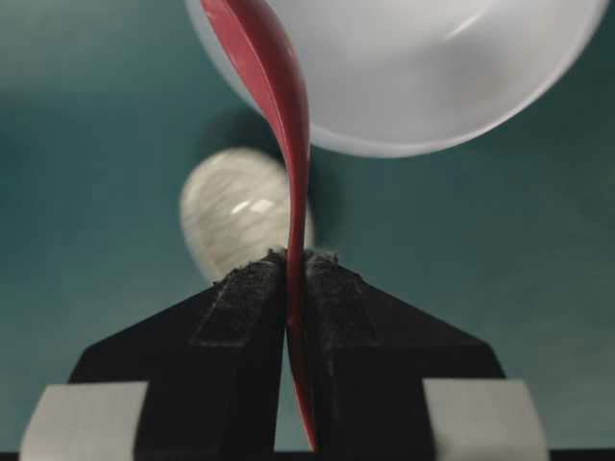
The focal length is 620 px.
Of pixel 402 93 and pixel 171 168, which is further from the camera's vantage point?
pixel 171 168

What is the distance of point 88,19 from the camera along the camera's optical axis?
0.33m

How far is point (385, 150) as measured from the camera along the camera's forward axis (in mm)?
251

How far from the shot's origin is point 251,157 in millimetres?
304

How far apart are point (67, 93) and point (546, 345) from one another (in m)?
0.29

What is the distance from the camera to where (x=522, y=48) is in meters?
0.24

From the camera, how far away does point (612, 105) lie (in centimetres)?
27.4

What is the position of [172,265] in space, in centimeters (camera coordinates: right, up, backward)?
(-7.7, -1.5, -36.8)

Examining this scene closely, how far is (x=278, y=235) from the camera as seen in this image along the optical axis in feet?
1.00

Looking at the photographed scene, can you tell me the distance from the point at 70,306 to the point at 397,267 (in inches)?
8.25

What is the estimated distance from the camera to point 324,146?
256mm

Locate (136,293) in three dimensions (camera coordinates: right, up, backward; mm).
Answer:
(-102, -33, -380)

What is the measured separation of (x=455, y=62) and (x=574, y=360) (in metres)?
0.16

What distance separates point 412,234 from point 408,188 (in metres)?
0.03

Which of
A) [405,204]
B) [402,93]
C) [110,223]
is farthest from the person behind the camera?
[110,223]

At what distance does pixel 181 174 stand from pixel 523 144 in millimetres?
180

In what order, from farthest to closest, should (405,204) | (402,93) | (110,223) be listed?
(110,223)
(405,204)
(402,93)

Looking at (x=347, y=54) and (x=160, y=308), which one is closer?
(x=347, y=54)

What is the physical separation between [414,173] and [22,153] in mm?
231

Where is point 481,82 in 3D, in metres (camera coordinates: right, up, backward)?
(0.072, 0.064, -0.252)

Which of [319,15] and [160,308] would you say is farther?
[160,308]

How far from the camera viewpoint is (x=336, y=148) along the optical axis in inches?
10.05

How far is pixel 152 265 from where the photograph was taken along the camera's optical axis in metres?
0.37
